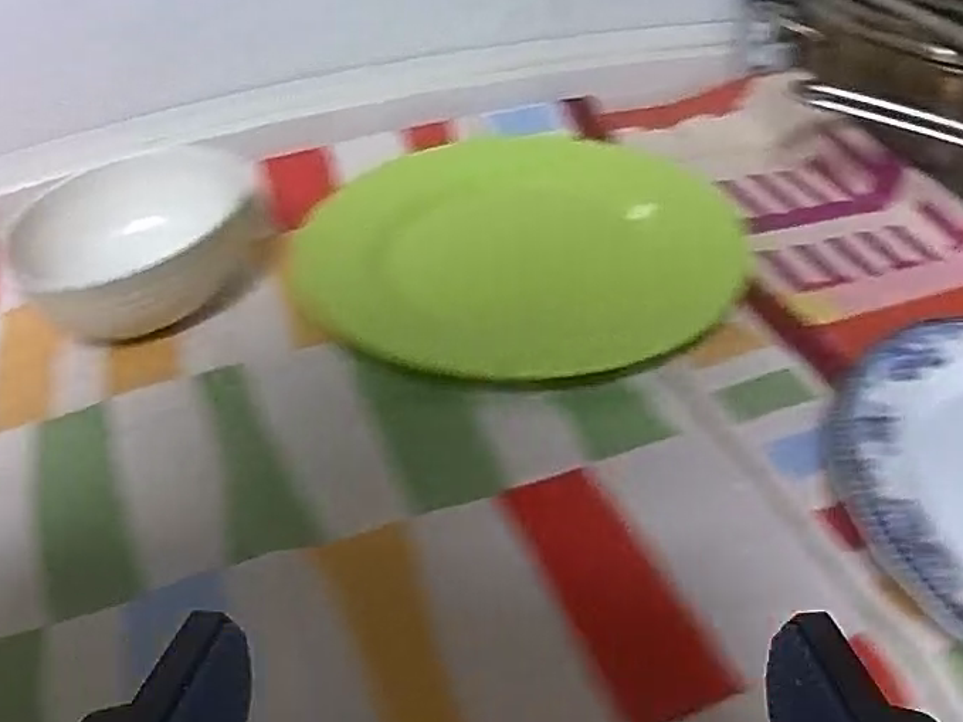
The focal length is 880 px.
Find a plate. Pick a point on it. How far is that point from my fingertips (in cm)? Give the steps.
Where the fingertips would meet: pixel (515, 624), depth: about 12.9 cm
Plate: pixel (482, 256), depth: about 39.5 cm
Ahead = object depth - fingertip depth = 39.5 - 12.9 = 26.6 cm
Right of the fingertips: about -1.3 cm
Down from the fingertips: about -9.4 cm
Distance = sqrt(ahead^2 + right^2 + down^2) = sqrt(26.6^2 + (-1.3)^2 + (-9.4)^2) = 28.2 cm
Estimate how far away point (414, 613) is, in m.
0.251
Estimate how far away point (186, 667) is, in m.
0.094
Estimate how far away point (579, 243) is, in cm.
40.0
